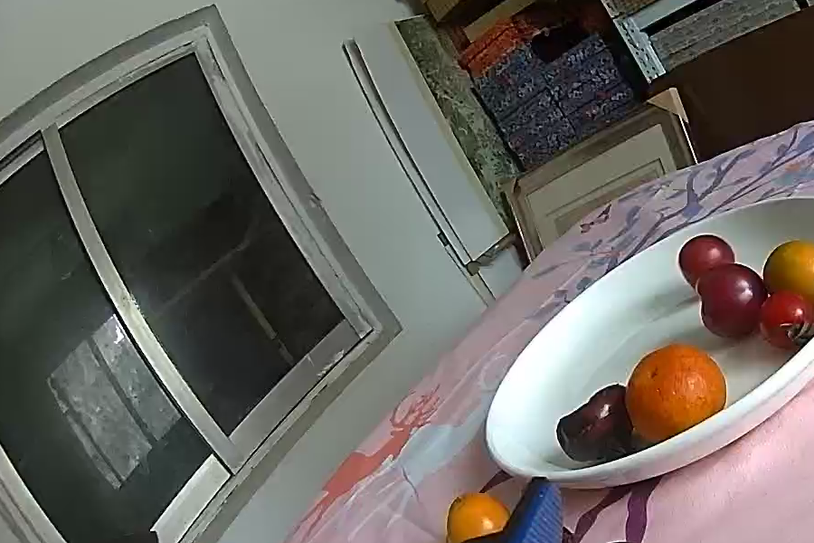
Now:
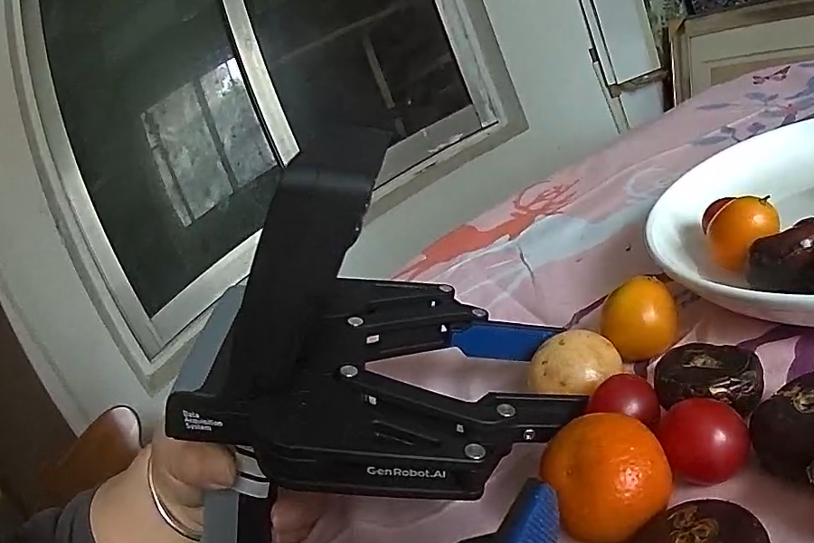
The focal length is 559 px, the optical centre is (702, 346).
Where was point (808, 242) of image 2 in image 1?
[605, 410]
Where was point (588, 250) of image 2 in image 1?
[457, 454]
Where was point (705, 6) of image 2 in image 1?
[533, 160]
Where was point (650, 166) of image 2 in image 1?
[495, 353]
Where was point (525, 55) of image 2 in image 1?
[380, 257]
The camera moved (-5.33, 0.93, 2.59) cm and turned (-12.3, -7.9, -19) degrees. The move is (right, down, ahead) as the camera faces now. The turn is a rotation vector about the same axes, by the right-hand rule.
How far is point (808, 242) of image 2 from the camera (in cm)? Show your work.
Same point in image 1: (605, 410)
Lens distortion: small
Corrected for the turn = (605, 410) rotated by (12.3, 7.9, 19) degrees = (686, 269)
Parallax in x = 686 − 808 = -122 px
Pixels from centre = 686 − 702 = -16 px
Depth = (focal length × move right − pixels from centre × move ahead) / parallax = (559 × (-5.33) − (-16) × 2.59) / (-122) = (-2979.47 − (-41.44)) / (-122) = -2938.03 / (-122) = 24.1 cm
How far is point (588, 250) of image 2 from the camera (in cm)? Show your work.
Same point in image 1: (457, 454)
Lens distortion: too large to triangulate
Depth ≈ 39.5 cm
